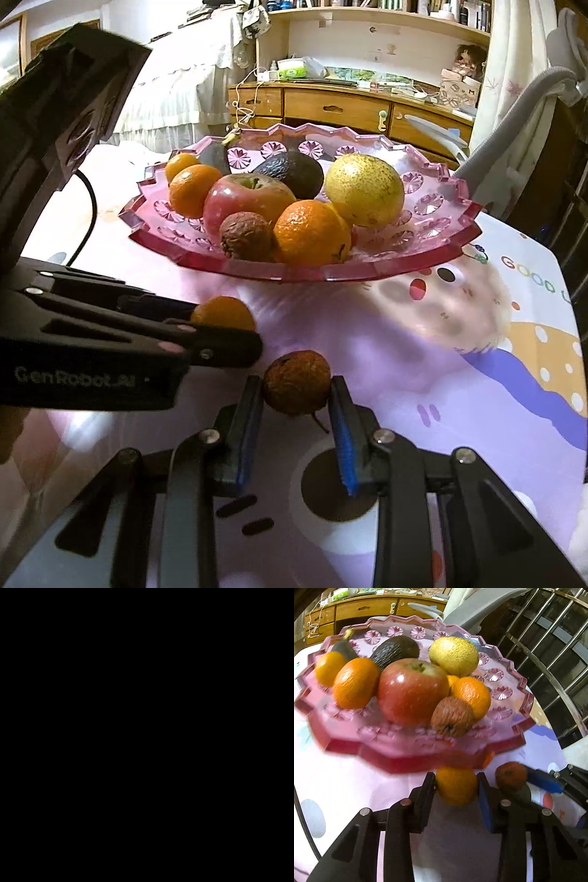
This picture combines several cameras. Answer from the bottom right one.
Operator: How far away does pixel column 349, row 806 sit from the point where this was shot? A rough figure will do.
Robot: about 94 mm
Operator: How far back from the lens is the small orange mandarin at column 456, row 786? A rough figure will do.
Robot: about 97 mm
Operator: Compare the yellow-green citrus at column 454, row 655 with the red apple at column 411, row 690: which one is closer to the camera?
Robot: the red apple
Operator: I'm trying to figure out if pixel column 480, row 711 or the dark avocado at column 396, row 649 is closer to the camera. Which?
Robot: pixel column 480, row 711
